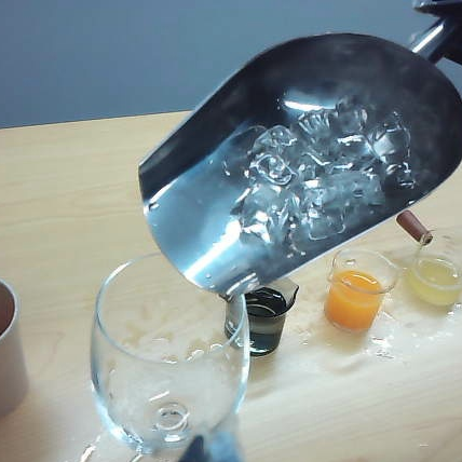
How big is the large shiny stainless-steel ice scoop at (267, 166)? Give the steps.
Physical size: about 16.5 cm
Edge pixels: (152, 230), (440, 72)
Size in pixels = sqrt((440 - 152)^2 + (230 - 72)^2) = 328 px
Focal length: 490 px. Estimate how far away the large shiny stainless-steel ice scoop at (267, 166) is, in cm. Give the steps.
Distance from the camera = focal length * physical size / size in pixels = 490 * 16.5 / 328 = 24.6 cm
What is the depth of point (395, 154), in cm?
24.5
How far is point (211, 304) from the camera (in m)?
0.261
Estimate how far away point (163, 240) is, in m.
0.220
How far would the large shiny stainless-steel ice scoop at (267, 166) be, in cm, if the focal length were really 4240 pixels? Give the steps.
Distance from the camera = focal length * physical size / size in pixels = 4240 * 16.5 / 328 = 213.3 cm
